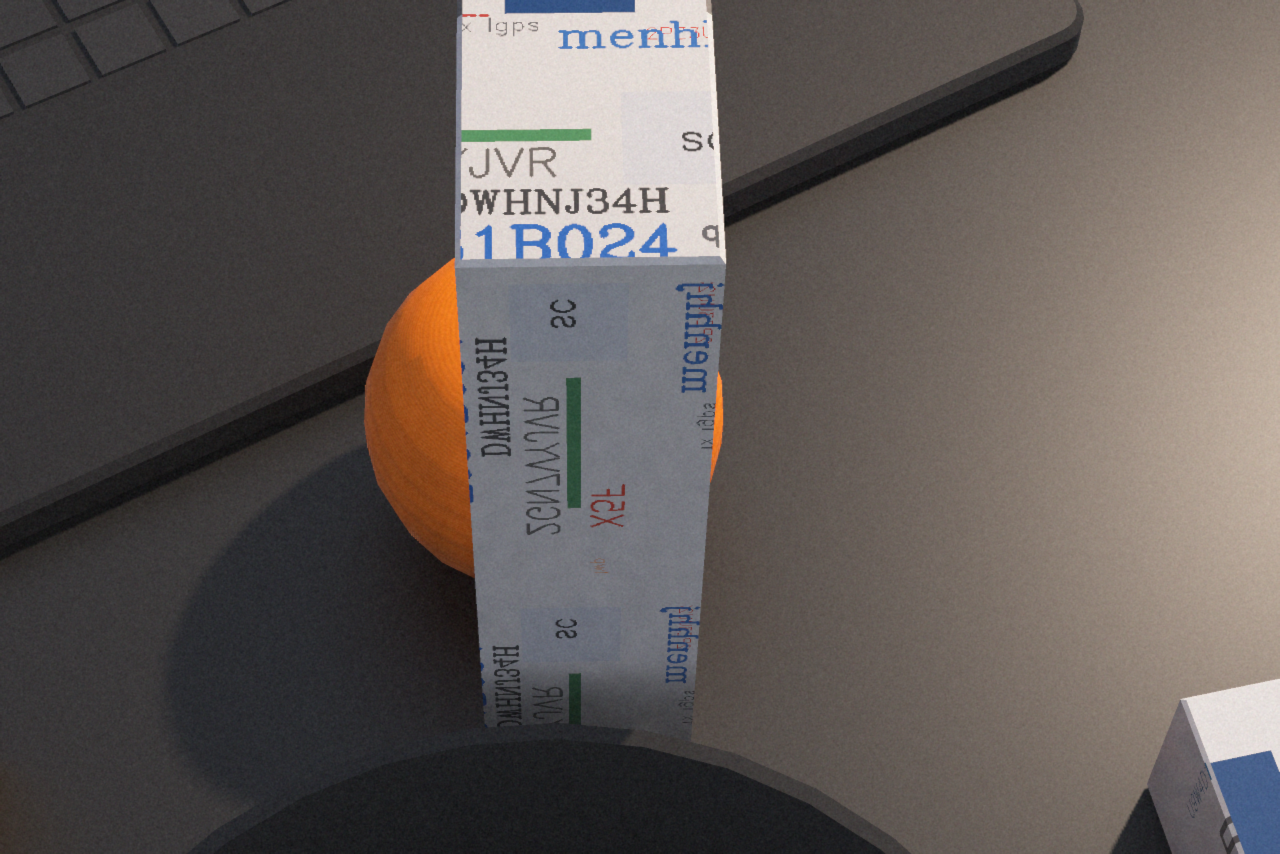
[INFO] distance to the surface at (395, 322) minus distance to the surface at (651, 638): 3.7 in.
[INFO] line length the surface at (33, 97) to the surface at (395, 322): 5.2 in.
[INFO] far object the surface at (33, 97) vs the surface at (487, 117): The surface at (33, 97).
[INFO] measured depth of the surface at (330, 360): 23.4 in.
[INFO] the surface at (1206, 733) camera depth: 20.5 in.
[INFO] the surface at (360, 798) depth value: 18.0 in.
